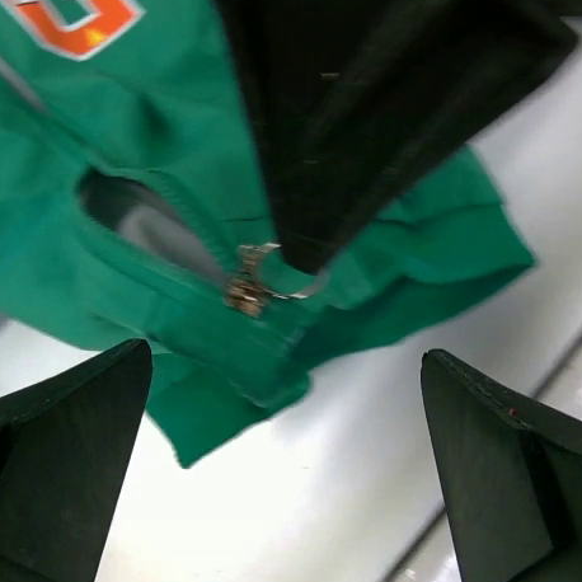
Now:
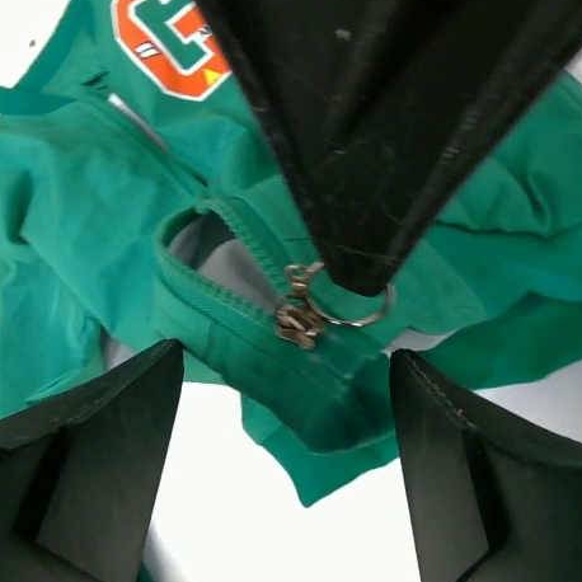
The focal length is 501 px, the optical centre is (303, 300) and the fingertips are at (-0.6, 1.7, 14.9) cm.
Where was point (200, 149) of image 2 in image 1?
[80, 109]
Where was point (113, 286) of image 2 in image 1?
out of view
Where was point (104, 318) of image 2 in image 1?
out of view
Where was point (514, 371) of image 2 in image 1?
[377, 337]
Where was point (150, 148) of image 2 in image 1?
[18, 101]
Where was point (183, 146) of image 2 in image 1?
[60, 104]
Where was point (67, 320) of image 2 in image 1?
out of view
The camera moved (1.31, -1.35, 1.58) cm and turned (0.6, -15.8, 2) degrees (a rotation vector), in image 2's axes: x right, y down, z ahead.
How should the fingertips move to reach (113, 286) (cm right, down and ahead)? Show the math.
Same point in image 1: out of view, so can't triangulate
Depth ≈ 28.6 cm
Right of the camera = (x - centre x) * depth / focal length = (113 - 303) * 28.6 / 501 = -10.8 cm
Down from the camera = (y - centre y) * depth / focal length = (286 - 300) * 28.6 / 501 = -0.8 cm
Offset = (right, down, depth) - fingertips = (-10.8, -0.8, 28.6) - (-0.6, 1.7, 14.9) = (-10.2, -2.5, 13.7) cm
Is that point where the fingertips would close? no
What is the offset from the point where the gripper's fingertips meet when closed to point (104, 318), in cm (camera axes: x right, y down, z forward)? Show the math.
Same point in image 1: out of view, so can't triangulate
Depth ≈ 28.3 cm
Right of the camera = (x - centre x) * depth / focal length = (104 - 303) * 28.3 / 501 = -11.2 cm
Down from the camera = (y - centre y) * depth / focal length = (318 - 300) * 28.3 / 501 = 1.0 cm
Offset = (right, down, depth) - fingertips = (-11.2, 1.0, 28.3) - (-0.6, 1.7, 14.9) = (-10.6, -0.7, 13.4) cm
Is that point where the fingertips would close? no
